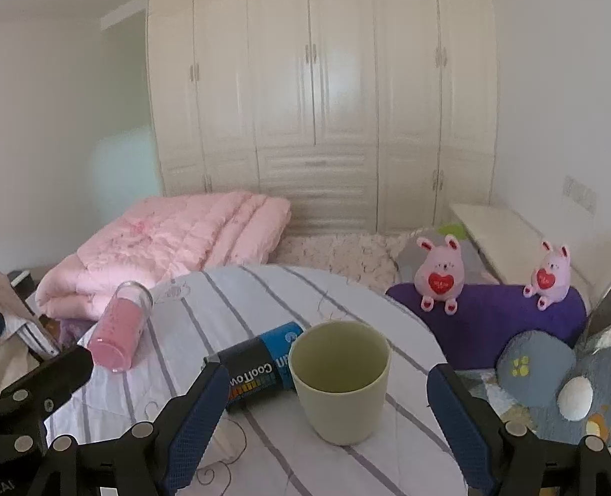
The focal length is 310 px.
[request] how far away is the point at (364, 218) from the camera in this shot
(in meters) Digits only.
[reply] 2.068
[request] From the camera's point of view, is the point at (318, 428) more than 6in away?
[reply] Yep.
